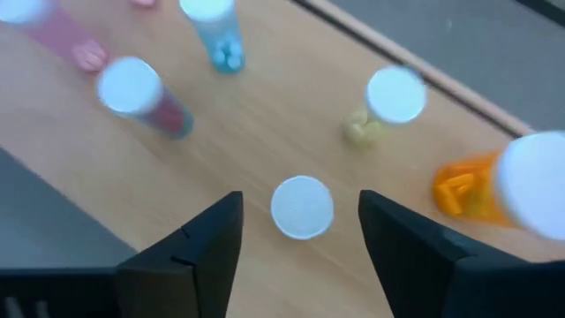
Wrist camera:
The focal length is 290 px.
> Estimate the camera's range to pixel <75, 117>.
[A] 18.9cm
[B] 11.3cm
A
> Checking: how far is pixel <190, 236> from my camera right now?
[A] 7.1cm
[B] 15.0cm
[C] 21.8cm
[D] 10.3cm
A
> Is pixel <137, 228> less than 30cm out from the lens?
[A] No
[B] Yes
B
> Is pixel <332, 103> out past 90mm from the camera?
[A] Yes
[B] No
A
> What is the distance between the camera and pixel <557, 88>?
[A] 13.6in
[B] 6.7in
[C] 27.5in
C
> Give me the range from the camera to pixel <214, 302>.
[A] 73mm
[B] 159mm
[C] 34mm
A
